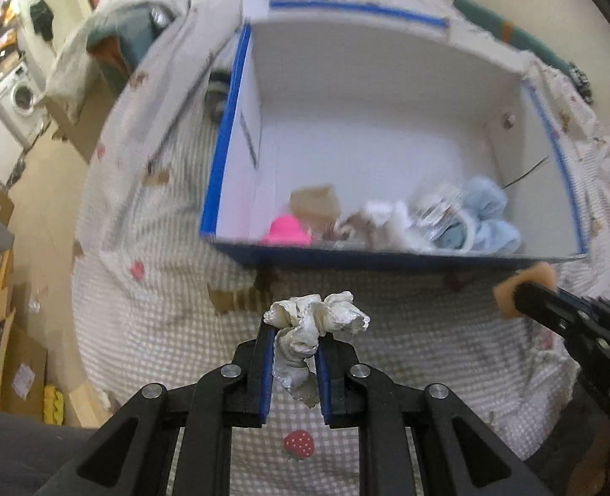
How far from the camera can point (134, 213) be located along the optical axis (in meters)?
0.268

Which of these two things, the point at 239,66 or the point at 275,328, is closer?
the point at 275,328

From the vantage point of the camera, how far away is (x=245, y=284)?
0.754 ft

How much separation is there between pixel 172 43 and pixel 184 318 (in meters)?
0.498

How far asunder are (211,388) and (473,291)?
0.882ft

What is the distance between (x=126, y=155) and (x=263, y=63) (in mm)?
220

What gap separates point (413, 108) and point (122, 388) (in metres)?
0.475

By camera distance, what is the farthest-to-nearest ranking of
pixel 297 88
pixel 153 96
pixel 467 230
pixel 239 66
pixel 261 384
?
pixel 153 96
pixel 297 88
pixel 467 230
pixel 239 66
pixel 261 384

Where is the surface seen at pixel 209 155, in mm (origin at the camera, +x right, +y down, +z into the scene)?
(-123, -121, 309)

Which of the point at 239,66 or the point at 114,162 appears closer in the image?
the point at 239,66

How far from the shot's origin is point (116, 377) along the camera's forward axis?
0.599 feet

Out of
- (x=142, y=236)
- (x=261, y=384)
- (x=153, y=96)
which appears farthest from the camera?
(x=153, y=96)

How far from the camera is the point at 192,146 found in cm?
31.1

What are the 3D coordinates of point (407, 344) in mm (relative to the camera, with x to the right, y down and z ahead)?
(92, 84, 207)

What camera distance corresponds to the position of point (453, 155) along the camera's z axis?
285mm

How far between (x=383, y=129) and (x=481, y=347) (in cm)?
27.0

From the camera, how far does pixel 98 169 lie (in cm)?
27.1

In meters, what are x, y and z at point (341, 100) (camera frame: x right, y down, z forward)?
(0.049, -0.193, 0.299)

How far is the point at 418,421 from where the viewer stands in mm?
63

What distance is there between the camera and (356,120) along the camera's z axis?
0.961 ft

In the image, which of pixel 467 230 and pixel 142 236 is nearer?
pixel 467 230

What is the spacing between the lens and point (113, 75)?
30.8 centimetres

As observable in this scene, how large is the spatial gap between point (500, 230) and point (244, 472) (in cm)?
33.2
